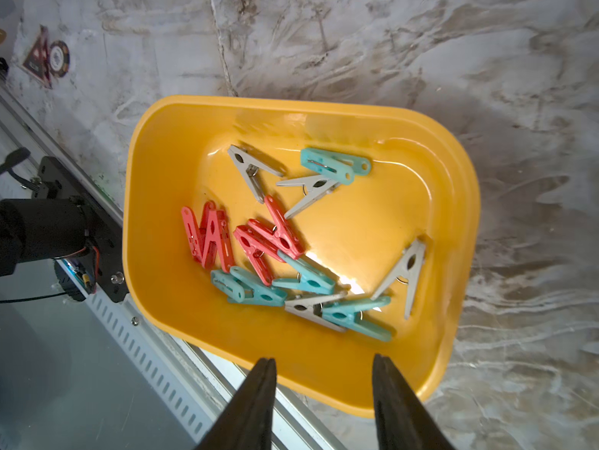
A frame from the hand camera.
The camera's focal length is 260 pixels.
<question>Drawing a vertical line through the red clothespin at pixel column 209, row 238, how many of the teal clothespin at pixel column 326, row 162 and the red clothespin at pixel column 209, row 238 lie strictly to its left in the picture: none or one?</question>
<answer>None.</answer>
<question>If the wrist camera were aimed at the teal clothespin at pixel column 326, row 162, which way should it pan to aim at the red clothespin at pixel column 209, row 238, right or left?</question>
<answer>Left.</answer>
